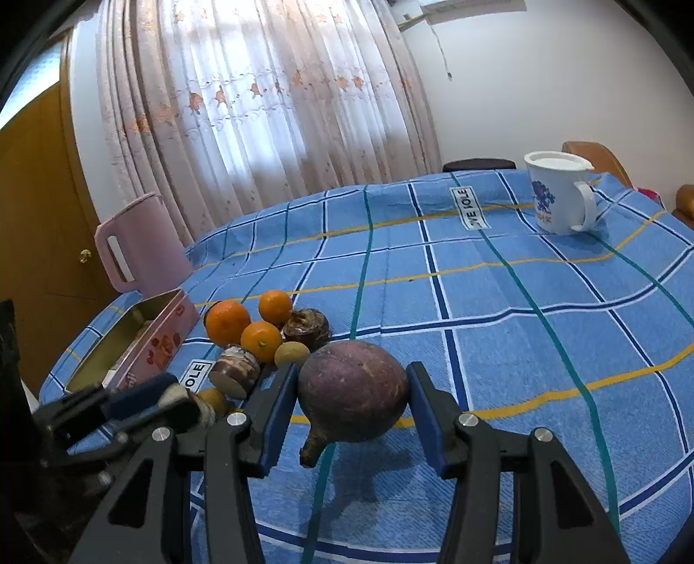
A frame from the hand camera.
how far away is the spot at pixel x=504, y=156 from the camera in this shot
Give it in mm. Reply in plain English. The z-distance from the camera to the spot at pixel x=504, y=156 is 1817 millimetres.
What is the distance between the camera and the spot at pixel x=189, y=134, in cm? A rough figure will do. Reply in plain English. In this image, the depth of the spot at pixel x=189, y=134 is roughly 87 centimetres.
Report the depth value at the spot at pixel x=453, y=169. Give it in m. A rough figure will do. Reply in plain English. Relative to the camera, the spot at pixel x=453, y=169 sits at a depth of 1.69 metres.
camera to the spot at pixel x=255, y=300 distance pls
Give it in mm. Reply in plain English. From the viewpoint of this photo, the spot at pixel x=255, y=300 is 314 millimetres away.
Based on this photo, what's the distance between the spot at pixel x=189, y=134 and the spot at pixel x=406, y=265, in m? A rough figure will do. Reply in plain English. distance from the spot at pixel x=189, y=134 to the spot at pixel x=406, y=265 is roughly 1.21 metres
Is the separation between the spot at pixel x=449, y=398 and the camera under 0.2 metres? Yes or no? Yes.
